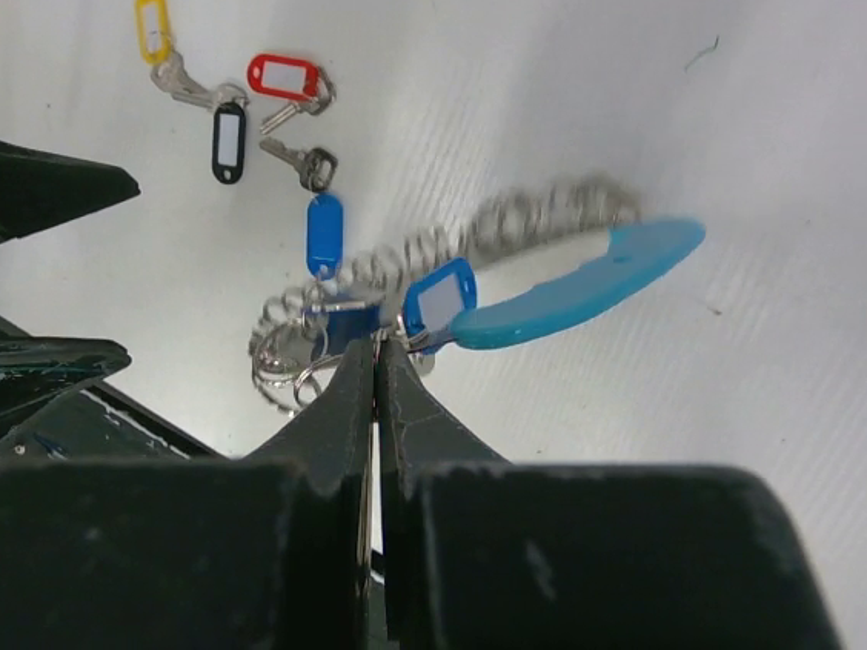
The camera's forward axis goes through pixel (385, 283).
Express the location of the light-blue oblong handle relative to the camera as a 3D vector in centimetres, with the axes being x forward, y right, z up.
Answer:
25.8, 11.9, 2.0
